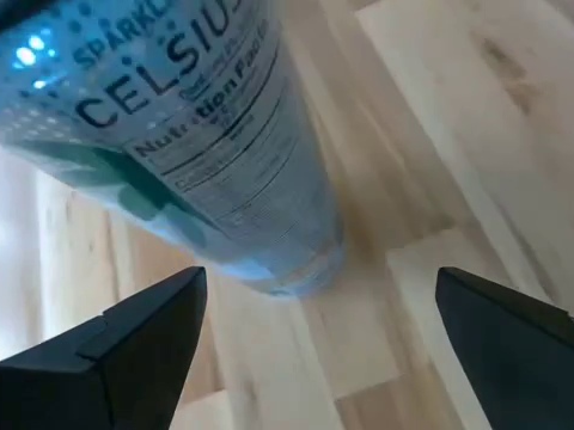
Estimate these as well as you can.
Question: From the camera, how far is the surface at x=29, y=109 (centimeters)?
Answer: 5.6 cm

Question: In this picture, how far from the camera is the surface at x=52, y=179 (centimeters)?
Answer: 24.4 cm

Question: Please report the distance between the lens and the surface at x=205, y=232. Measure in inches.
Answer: 3.9 in

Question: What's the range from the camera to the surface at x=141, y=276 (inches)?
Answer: 8.0 in

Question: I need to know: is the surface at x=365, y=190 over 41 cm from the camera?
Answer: nope

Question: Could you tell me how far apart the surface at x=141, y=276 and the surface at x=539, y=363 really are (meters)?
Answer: 0.181 m

